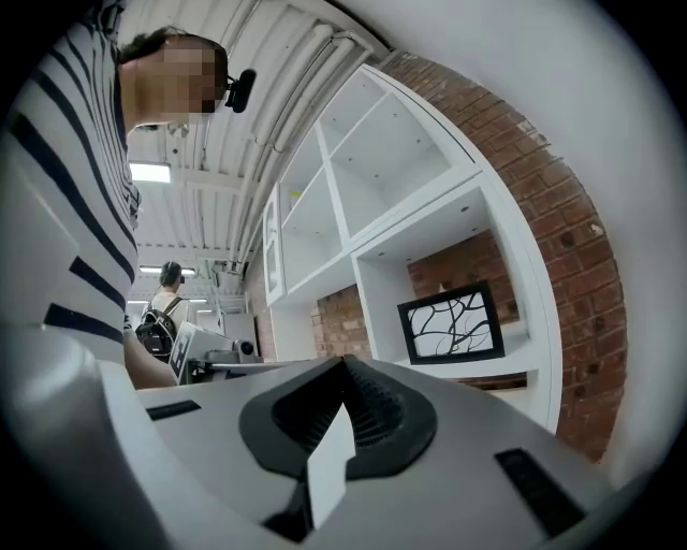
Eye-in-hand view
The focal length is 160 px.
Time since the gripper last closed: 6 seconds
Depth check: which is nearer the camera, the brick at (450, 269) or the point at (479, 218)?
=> The point at (479, 218).
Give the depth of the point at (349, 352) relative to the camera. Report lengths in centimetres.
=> 80.1 cm.
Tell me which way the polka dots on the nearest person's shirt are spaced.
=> It has stripes, not polka dots.
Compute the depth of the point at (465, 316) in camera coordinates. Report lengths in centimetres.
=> 20.2 cm.
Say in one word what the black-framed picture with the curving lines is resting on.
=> Shelf
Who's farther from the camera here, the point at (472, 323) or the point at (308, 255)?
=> The point at (308, 255).
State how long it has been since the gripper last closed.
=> It has been 6 seconds since the gripper last closed.
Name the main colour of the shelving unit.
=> White
